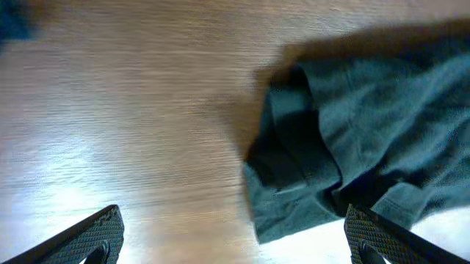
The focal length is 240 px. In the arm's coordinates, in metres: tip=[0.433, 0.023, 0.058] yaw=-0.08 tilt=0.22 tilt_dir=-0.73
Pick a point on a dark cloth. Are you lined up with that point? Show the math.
Dark cloth: at (361, 144)
Where the gripper would land: (216, 128)
Gap right in the picture ≈ 0.084 m
Gap up in the picture ≈ -0.002 m
Picture right, in the arm's axes = (cos(yaw), sin(yaw)) = (cos(-0.08), sin(-0.08)) = (0.997, -0.080)
Picture up, in the arm's axes = (-sin(yaw), cos(yaw)) = (0.080, 0.997)
Move = gap right × picture right + gap up × picture up = 0.084 × (0.997, -0.080) + (-0.002) × (0.080, 0.997) = (0.084, -0.009) m
New position = tip + move = (0.433, 0.023) + (0.084, -0.009) = (0.517, 0.014) m
Length of the move = √(0.084² + (-0.009)²) = 0.084 m
Lined up (within 0.02 m)? 0.084 ≥ 0.02, so no
